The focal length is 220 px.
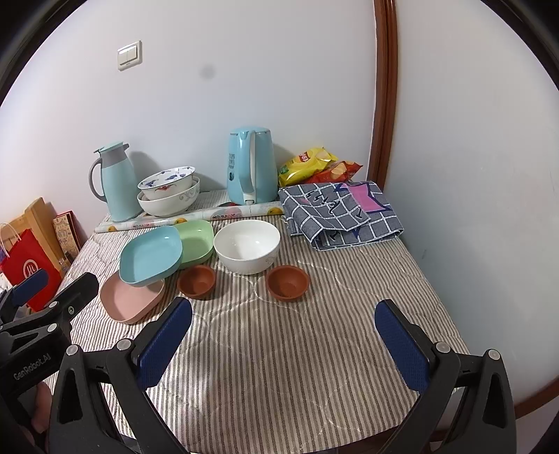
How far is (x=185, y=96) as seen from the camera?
19.33 inches

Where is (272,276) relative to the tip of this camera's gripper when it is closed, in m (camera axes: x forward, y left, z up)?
(0.233, 0.020, -0.028)

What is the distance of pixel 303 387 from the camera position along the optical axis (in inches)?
9.27

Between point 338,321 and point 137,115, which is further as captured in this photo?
point 137,115

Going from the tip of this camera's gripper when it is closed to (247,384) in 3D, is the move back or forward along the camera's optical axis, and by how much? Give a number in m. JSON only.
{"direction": "forward", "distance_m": 0.109}

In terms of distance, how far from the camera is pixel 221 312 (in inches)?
12.91

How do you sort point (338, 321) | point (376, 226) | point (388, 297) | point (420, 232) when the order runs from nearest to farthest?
point (338, 321)
point (388, 297)
point (376, 226)
point (420, 232)

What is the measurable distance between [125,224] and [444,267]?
2.890 ft

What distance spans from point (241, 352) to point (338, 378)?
0.468ft

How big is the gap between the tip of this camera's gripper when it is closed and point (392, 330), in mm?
67

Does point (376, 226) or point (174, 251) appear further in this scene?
point (376, 226)

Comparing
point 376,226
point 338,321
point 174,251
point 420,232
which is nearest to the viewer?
point 338,321

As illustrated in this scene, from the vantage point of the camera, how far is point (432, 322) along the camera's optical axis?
0.296 m

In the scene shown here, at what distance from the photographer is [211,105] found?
52.6 centimetres

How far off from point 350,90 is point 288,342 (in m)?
0.708

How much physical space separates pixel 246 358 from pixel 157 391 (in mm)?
150

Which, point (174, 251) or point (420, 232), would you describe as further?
point (420, 232)

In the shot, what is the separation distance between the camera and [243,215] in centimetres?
53.1

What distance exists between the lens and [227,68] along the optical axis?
0.465 meters

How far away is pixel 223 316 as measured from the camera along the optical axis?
32.2 centimetres

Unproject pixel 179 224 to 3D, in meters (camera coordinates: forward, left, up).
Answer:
(0.475, 0.253, 0.033)

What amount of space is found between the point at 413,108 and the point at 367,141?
0.746 feet

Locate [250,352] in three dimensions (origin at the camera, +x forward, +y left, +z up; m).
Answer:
(0.276, 0.048, -0.164)

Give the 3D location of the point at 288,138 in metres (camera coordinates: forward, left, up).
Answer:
(0.627, -0.015, 0.313)

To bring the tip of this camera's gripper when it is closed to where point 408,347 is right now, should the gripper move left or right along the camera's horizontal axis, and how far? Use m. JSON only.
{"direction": "right", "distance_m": 0.050}

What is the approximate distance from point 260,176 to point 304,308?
0.347m

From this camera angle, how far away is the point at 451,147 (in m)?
0.359
